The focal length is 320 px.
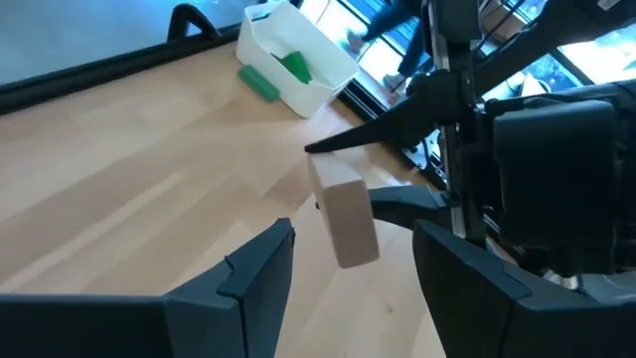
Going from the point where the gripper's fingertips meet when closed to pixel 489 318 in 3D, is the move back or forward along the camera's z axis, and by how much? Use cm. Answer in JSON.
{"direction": "back", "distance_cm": 4.8}

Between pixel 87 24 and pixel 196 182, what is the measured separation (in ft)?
5.35

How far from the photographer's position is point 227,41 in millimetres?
583

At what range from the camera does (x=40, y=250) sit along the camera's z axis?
11.07 inches

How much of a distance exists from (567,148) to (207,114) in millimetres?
450

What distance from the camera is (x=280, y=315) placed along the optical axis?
0.294 feet

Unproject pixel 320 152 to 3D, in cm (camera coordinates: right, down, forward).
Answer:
(0.0, -1.8, 19.8)

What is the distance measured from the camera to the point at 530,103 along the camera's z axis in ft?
0.51

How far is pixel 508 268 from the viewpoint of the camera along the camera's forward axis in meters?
0.07

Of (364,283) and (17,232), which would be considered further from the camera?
(364,283)

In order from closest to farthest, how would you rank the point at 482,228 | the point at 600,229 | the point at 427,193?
1. the point at 600,229
2. the point at 482,228
3. the point at 427,193

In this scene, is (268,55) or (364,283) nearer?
(364,283)

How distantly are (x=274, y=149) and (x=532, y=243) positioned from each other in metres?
0.42

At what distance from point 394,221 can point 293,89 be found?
16.12 inches

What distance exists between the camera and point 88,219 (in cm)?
31.4

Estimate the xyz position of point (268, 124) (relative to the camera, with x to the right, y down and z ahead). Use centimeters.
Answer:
(-8.6, -9.5, 52.7)

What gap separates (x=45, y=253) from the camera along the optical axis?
0.28 meters

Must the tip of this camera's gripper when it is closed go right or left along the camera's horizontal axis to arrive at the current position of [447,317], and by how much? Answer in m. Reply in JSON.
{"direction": "right", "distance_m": 0.021}

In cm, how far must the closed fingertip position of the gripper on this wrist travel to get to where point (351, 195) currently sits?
1.9

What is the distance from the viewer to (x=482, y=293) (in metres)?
0.07

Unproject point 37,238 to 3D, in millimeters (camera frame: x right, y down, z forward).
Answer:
(-255, 50, 285)

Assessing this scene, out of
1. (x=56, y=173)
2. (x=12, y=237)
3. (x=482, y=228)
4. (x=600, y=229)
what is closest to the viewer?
(x=600, y=229)

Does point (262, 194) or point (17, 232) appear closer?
point (17, 232)

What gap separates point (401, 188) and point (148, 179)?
0.30m

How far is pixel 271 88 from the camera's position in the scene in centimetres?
55.6

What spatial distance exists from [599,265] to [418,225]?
0.08m

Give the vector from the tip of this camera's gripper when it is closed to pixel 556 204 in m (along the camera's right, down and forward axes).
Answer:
(0.074, -0.011, 0.004)
